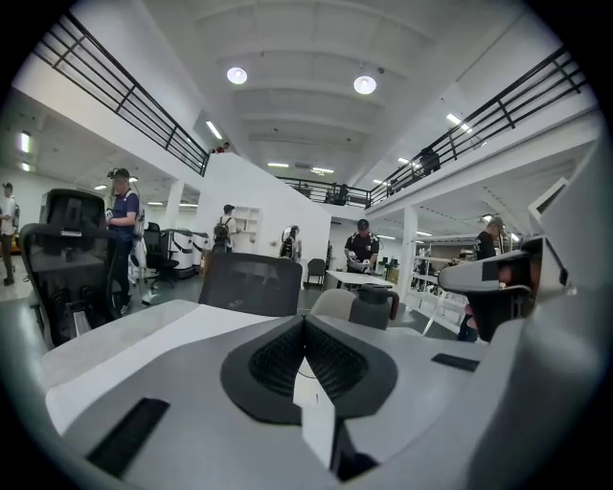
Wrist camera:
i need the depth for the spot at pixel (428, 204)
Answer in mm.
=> Somewhere near 2628 mm.
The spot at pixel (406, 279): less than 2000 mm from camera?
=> nope
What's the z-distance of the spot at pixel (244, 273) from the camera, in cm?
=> 65 cm.
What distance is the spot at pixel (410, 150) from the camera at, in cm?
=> It's 386 cm away.
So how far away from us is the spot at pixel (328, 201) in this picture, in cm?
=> 509 cm, roughly.
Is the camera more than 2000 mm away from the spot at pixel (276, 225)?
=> yep
